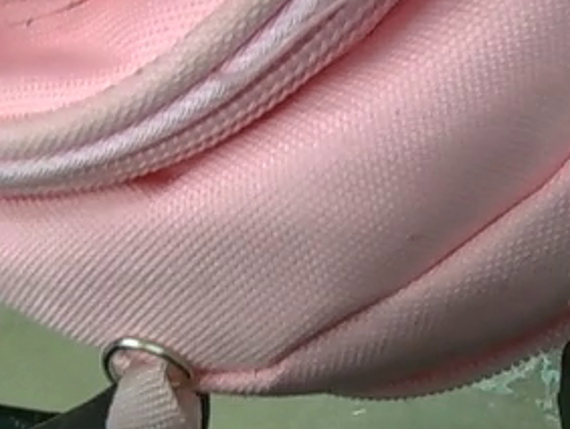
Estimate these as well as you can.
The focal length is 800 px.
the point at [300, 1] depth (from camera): 0.10 m.
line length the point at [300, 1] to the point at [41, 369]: 0.27 m.
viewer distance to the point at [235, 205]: 0.10 m.
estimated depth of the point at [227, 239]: 0.11 m.
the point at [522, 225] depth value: 0.10 m.
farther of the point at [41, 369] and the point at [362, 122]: The point at [41, 369].
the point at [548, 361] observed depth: 0.23 m.
